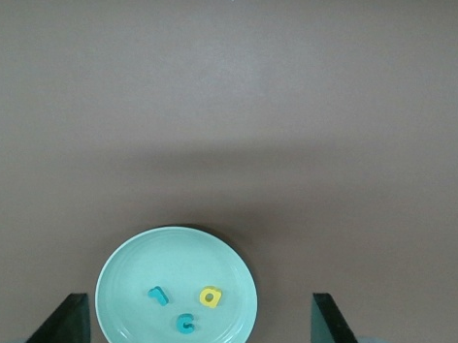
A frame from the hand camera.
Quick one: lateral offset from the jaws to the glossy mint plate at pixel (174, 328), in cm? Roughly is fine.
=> Left 6cm.
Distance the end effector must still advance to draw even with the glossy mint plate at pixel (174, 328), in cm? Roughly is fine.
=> 30cm.
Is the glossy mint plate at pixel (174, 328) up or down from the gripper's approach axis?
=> Down.
